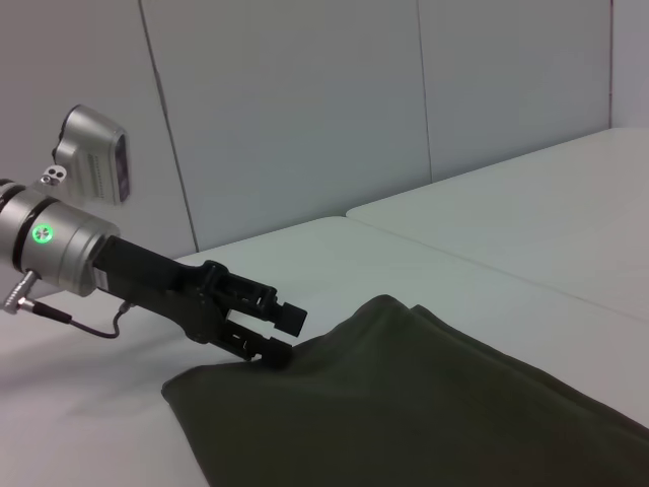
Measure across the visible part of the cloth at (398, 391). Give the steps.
True size ≈ 29.3 cm
Edges: (163, 391), (578, 391)
Size in the image = 578 − 163 = 415 px
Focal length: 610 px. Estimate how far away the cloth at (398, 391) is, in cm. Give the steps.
Depth = focal length × true size ÷ size in the image = 610 × 29.3 ÷ 415 = 43.1 cm
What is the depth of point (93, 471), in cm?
39.8
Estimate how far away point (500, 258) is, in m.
0.63
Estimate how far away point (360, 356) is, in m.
0.46
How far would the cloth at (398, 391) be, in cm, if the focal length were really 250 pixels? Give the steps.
Depth = focal length × true size ÷ size in the image = 250 × 29.3 ÷ 415 = 17.7 cm
